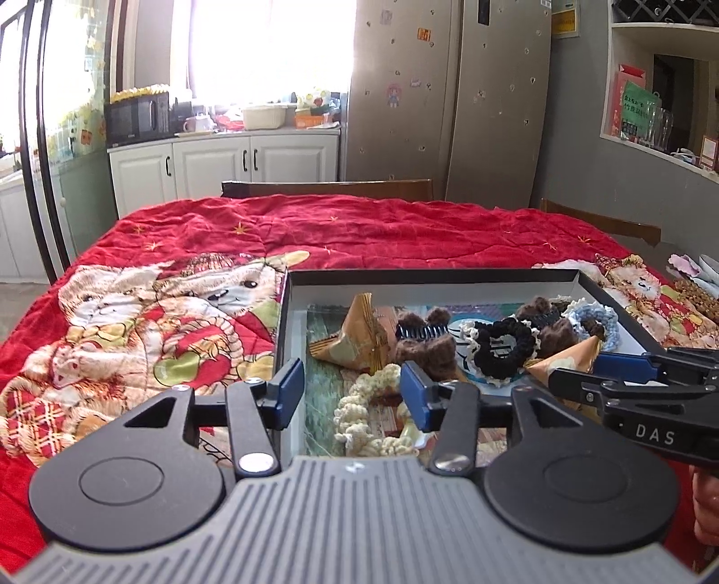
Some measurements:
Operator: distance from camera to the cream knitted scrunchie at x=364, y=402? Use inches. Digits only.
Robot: 7.4
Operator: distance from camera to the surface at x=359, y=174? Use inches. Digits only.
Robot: 52.8
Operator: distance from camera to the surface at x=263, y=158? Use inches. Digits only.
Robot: 62.7
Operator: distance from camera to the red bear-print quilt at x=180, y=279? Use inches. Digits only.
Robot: 12.8
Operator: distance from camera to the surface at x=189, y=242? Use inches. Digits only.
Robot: 15.5
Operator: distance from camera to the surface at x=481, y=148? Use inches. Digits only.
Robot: 51.6
